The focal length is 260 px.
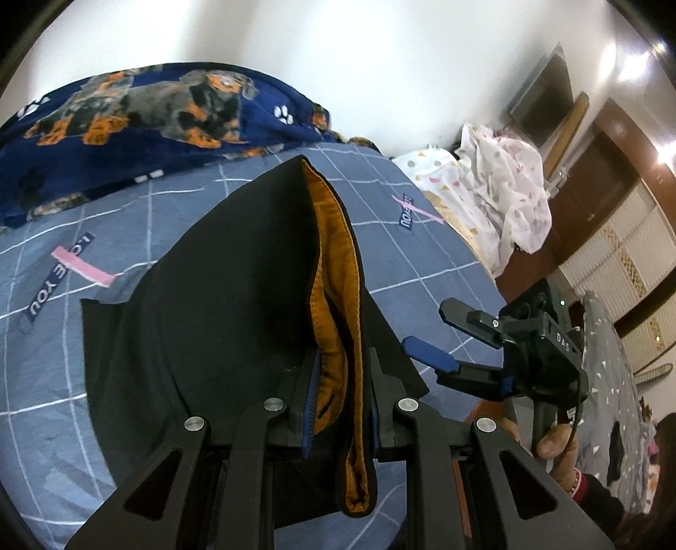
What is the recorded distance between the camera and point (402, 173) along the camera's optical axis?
25.04 inches

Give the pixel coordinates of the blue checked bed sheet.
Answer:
[48, 353]

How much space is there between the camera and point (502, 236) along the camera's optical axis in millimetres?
784

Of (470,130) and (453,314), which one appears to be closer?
(453,314)

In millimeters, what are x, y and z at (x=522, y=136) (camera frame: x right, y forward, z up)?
(1006, 980, 816)

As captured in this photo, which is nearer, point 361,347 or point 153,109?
point 361,347

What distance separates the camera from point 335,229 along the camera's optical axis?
117mm

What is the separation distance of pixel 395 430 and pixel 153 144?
0.434 m

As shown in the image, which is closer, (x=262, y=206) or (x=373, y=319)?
(x=262, y=206)

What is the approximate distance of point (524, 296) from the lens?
216mm

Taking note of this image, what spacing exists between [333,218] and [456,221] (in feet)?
2.415

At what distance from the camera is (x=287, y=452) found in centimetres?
6.3

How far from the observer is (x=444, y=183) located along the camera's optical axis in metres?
0.814

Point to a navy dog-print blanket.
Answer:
(127,127)

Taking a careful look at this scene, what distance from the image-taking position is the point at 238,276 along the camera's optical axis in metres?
0.134

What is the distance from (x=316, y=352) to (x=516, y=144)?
1.197 metres

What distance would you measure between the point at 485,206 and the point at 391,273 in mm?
718

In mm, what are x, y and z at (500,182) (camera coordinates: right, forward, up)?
(615, 790, 390)

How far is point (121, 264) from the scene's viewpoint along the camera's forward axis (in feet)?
0.736
